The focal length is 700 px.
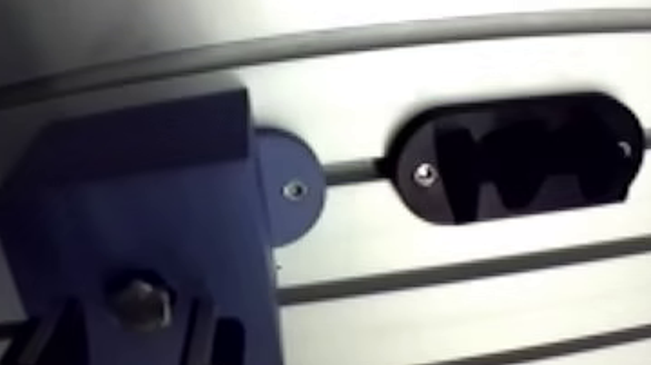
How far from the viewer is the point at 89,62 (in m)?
0.232

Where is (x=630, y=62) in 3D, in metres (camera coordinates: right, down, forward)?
(0.120, -0.049, 0.253)

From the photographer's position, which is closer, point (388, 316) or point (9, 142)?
point (9, 142)

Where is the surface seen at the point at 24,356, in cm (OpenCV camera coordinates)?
(-6.4, 3.6, 13.4)

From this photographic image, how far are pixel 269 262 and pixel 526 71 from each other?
0.412 feet

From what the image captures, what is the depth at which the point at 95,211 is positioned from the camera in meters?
0.180

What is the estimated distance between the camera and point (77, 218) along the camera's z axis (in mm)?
180

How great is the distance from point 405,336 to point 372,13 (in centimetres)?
13.7

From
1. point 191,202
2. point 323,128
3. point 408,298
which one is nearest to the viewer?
point 191,202

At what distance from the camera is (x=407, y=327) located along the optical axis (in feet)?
0.953

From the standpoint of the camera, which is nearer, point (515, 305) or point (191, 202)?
point (191, 202)

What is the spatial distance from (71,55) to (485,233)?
172 mm

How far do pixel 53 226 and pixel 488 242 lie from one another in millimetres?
172

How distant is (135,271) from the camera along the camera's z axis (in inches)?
7.40

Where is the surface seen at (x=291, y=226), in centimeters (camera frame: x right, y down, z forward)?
(-1.3, 1.6, 25.4)

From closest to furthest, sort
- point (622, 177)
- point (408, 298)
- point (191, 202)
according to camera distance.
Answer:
point (191, 202), point (622, 177), point (408, 298)

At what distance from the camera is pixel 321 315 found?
0.284 m

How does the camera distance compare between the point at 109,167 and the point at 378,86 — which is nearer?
the point at 109,167

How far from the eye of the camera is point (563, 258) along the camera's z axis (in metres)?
0.289

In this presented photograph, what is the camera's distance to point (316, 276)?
0.275 m

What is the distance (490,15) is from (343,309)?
13.1cm

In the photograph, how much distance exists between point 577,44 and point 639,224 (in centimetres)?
8.8

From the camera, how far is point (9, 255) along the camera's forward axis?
0.595 feet
